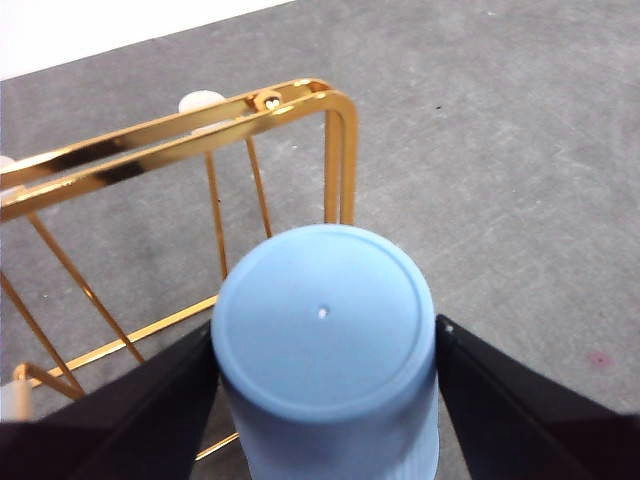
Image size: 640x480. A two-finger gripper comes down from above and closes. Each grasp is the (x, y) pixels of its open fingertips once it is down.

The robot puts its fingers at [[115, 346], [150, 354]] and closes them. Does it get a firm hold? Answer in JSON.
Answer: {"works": false, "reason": "finger_hits_object"}

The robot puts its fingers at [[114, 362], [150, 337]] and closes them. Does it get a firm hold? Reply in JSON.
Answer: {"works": true}

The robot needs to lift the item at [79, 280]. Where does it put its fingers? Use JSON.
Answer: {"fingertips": [[44, 286], [95, 250]]}

